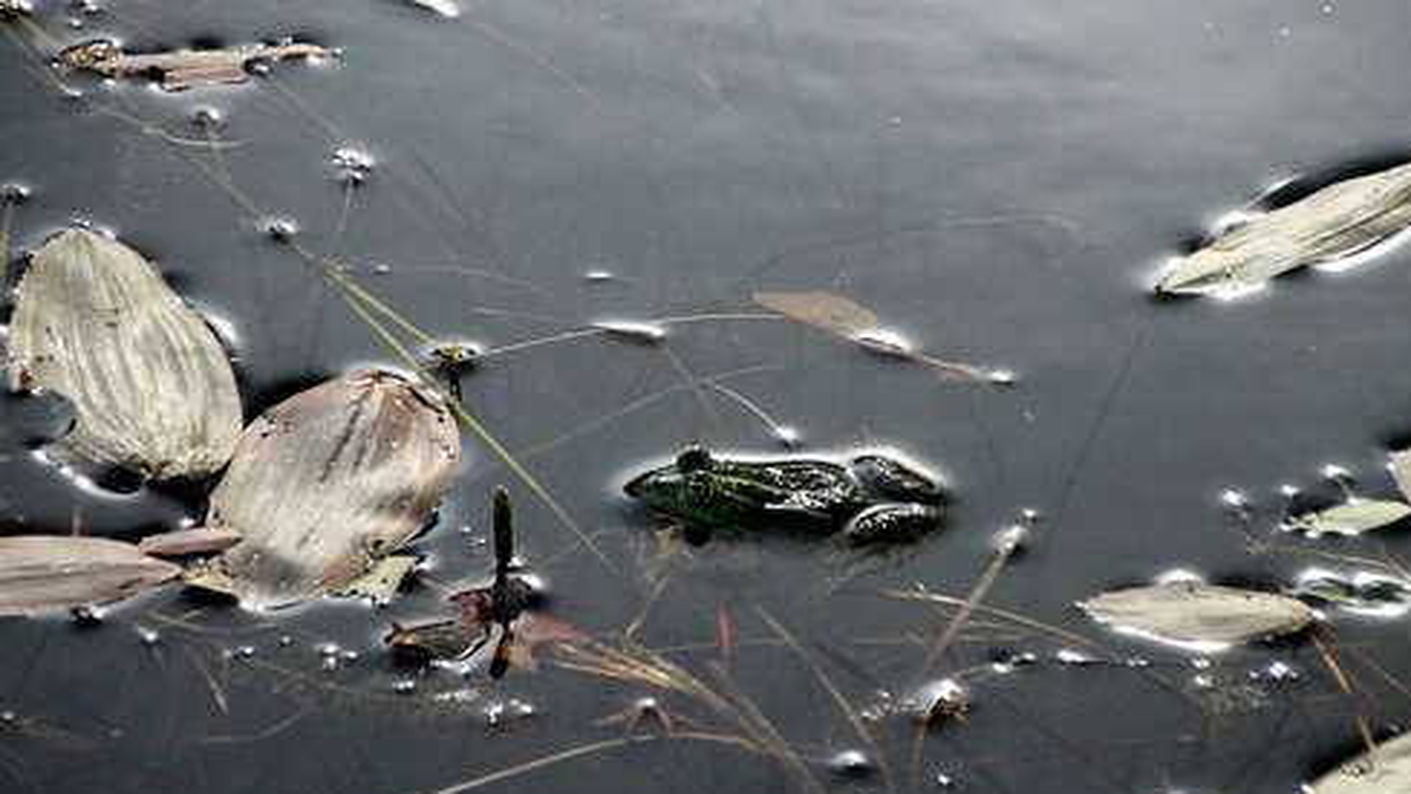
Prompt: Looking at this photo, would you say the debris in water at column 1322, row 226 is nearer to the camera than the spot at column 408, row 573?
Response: No

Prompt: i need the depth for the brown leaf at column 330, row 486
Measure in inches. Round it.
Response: Depth: 25 in.

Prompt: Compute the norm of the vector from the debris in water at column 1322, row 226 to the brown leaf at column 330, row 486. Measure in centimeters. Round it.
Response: It's about 26 cm.

